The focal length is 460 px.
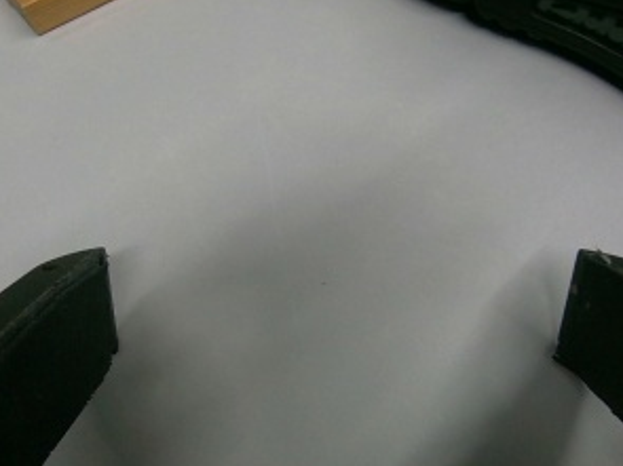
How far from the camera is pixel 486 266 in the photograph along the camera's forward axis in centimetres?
11.4

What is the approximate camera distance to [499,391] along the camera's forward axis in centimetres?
10.2

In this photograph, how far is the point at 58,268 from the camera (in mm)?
75

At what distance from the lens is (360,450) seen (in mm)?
96

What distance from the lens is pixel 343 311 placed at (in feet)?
0.354

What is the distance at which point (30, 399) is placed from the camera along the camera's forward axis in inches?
2.38

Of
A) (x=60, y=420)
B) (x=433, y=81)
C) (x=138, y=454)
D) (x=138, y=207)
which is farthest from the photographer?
(x=433, y=81)

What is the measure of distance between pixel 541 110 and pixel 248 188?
8.7 centimetres

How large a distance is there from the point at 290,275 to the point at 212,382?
30 mm

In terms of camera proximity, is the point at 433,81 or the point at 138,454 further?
the point at 433,81

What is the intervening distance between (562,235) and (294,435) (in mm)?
82

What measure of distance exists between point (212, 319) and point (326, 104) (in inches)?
2.71

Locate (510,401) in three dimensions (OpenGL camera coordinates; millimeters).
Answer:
(43, -37, -101)

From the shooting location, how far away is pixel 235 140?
4.97 inches

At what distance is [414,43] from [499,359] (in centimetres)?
9.6

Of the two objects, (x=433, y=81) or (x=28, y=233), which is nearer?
(x=28, y=233)

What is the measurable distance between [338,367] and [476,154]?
6.9 centimetres

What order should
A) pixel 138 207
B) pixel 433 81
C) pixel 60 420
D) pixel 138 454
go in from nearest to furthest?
pixel 60 420 < pixel 138 454 < pixel 138 207 < pixel 433 81

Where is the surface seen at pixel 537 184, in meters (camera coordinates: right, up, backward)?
(0.060, 0.013, -0.124)

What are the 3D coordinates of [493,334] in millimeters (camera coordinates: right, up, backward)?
(42, -23, -107)

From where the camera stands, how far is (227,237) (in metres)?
0.114

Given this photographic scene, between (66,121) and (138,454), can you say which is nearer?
(138,454)

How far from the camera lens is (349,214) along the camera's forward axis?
0.388ft
